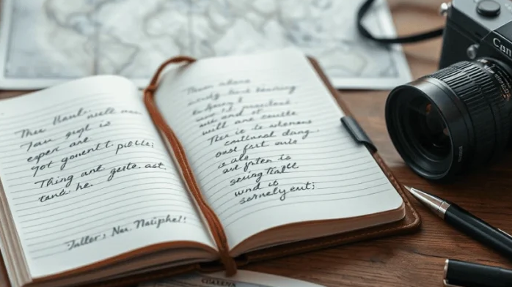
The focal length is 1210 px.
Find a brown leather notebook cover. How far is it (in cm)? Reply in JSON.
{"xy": [152, 276], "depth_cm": 69.6}
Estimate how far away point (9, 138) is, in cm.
76.4
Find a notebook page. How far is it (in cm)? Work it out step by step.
Location: (270, 143)
Endpoints: (166, 74), (392, 209)
Size in pixels = √((392 − 166)² + (209 − 74)²) = 263 px
True size ≈ 16.5 cm
Depth = focal length × true size / size in pixels = 1210 × 16.5 / 263 = 75.9 cm
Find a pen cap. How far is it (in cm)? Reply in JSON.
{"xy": [502, 280], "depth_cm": 69.7}
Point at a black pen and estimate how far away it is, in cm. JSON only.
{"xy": [490, 236], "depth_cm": 72.7}
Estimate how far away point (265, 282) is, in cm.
70.2
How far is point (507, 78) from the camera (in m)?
0.756
